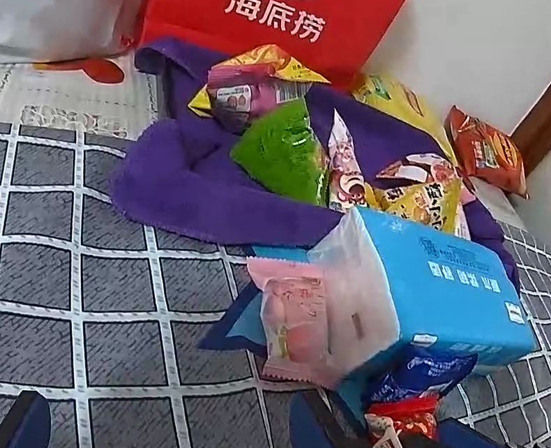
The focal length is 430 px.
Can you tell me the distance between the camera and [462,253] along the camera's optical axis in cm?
27.2

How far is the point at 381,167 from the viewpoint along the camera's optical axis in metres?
0.432

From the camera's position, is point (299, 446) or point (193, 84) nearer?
point (299, 446)

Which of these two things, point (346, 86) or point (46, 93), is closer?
point (46, 93)

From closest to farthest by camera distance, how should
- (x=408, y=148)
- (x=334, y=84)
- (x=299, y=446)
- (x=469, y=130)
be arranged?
1. (x=299, y=446)
2. (x=334, y=84)
3. (x=408, y=148)
4. (x=469, y=130)

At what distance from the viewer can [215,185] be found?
0.230m

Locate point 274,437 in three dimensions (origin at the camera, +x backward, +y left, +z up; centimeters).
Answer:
(-18.4, -0.3, -9.8)

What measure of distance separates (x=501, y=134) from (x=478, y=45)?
0.173 meters

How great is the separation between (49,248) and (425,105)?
0.537 m

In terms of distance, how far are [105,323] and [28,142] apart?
0.419 ft

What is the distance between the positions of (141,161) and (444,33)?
52.1 centimetres

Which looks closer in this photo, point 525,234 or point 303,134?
point 303,134

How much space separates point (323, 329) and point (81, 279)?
0.128 meters

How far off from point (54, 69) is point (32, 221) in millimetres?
188

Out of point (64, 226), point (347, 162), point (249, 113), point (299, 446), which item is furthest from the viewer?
point (347, 162)

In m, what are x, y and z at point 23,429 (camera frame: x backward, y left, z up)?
(-0.076, 0.055, -0.046)

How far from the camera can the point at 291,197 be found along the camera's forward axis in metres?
0.294

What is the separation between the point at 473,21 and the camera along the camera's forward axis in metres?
0.539

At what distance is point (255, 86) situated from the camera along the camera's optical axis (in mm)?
304

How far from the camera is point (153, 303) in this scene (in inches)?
8.06

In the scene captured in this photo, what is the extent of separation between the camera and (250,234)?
250mm

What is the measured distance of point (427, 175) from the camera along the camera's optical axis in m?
0.366

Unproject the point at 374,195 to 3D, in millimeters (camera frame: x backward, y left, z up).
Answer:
(-372, -88, 27)
